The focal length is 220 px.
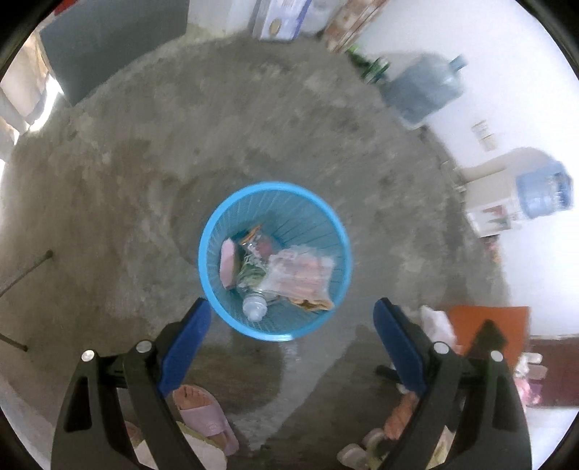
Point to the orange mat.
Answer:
(488,321)

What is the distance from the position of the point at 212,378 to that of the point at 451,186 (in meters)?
1.32

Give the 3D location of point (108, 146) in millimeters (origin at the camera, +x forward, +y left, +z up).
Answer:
(417, 491, 264)

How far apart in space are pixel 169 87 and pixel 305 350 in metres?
0.88

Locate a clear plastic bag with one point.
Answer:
(300, 274)

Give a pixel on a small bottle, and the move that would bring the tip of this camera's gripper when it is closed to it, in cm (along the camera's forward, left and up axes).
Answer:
(255, 306), offset (21.2, 5.3, -6.5)

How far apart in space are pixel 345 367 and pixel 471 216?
1064 mm

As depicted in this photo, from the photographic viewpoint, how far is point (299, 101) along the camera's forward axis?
0.65m

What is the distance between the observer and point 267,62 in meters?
0.64

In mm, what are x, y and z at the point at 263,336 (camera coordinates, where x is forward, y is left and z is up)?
(306, 37, -136)

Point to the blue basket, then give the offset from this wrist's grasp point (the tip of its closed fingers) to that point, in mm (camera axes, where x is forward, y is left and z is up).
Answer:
(274, 321), offset (223, 23, -95)

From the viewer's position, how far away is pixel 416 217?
76.4 centimetres

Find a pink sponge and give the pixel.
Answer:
(227, 263)

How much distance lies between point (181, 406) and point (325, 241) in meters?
0.49

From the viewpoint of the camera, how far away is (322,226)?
379mm

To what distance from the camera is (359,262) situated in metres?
0.63

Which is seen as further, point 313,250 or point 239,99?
point 239,99

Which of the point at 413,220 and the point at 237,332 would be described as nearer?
the point at 237,332

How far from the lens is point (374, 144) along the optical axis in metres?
0.74

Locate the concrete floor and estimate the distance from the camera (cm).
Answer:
[144, 180], 45.3 cm

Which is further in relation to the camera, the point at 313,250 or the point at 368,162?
the point at 368,162

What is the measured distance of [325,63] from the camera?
2.441 ft

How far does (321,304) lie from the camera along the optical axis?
0.36 metres
